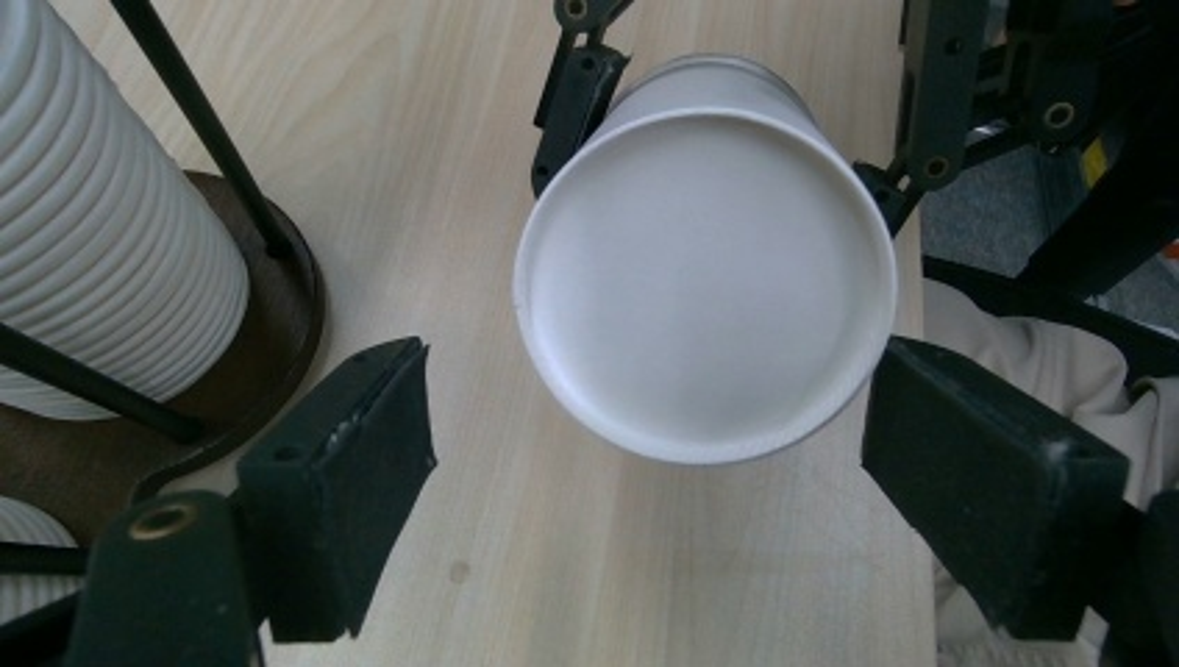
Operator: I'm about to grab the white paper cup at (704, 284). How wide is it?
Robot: 54 millimetres
